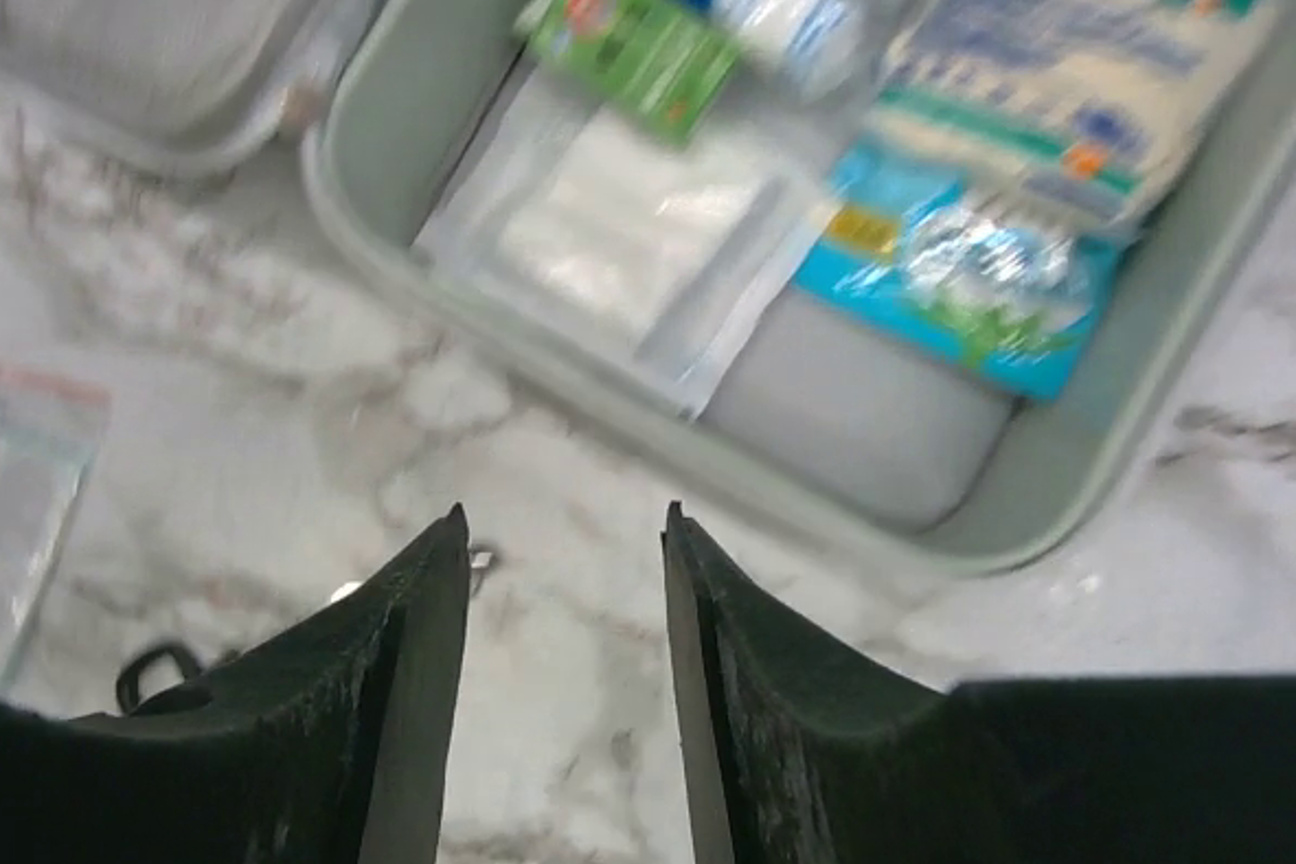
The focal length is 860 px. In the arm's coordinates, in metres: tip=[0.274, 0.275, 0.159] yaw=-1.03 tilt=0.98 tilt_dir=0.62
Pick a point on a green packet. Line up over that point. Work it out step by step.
Green packet: at (634, 40)
Spot straight below the gripper: (633, 529)
Offset right in the picture: about 0.006 m
Offset up in the picture: about 0.147 m
Picture right, in the arm's axes = (cos(yaw), sin(yaw)) = (cos(-1.03), sin(-1.03)) = (0.515, -0.857)
Picture up, in the arm's axes = (-sin(yaw), cos(yaw)) = (0.857, 0.515)
Move = offset right * picture right + offset up * picture up = 0.006 * (0.515, -0.857) + 0.147 * (0.857, 0.515) = (0.129, 0.071) m
Goal = tip + move = (0.274, 0.275) + (0.129, 0.071) = (0.403, 0.346) m
Distance to move = sqrt(0.129^2 + 0.071^2) = 0.147 m
Lined up to begin with (within 0.02 m)? 0.147 >= 0.02, so no
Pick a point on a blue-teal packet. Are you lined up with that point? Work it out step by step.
Blue-teal packet: at (963, 257)
Spot straight below the gripper: (633, 529)
Offset right in the picture: about 0.102 m
Offset up in the picture: about 0.080 m
Picture right, in the arm's axes = (cos(yaw), sin(yaw)) = (cos(-1.03), sin(-1.03)) = (0.515, -0.857)
Picture up, in the arm's axes = (-sin(yaw), cos(yaw)) = (0.857, 0.515)
Move = offset right * picture right + offset up * picture up = 0.102 * (0.515, -0.857) + 0.080 * (0.857, 0.515) = (0.121, -0.046) m
Goal = tip + move = (0.274, 0.275) + (0.121, -0.046) = (0.395, 0.229) m
Distance to move = sqrt(0.121^2 + (-0.046)^2) = 0.129 m
Lined up (within 0.02 m)? 0.129 >= 0.02, so no
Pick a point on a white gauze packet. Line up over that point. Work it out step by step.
White gauze packet: at (628, 224)
Spot straight below the gripper: (633, 529)
Offset right in the picture: about 0.002 m
Offset up in the picture: about 0.094 m
Picture right, in the arm's axes = (cos(yaw), sin(yaw)) = (cos(-1.03), sin(-1.03)) = (0.515, -0.857)
Picture up, in the arm's axes = (-sin(yaw), cos(yaw)) = (0.857, 0.515)
Move = offset right * picture right + offset up * picture up = 0.002 * (0.515, -0.857) + 0.094 * (0.857, 0.515) = (0.082, 0.047) m
Goal = tip + move = (0.274, 0.275) + (0.082, 0.047) = (0.356, 0.322) m
Distance to move = sqrt(0.082^2 + 0.047^2) = 0.095 m
Lined up to begin with (within 0.02 m)? 0.095 >= 0.02, so no
